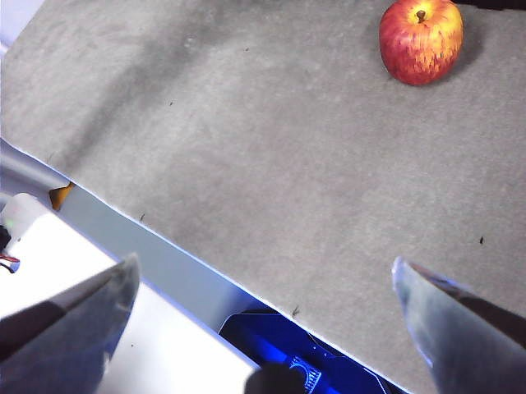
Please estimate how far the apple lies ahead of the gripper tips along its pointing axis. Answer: 22.1 cm
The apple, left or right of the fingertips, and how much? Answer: 12.6 cm to the right
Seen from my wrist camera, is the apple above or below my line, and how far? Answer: 8.8 cm up
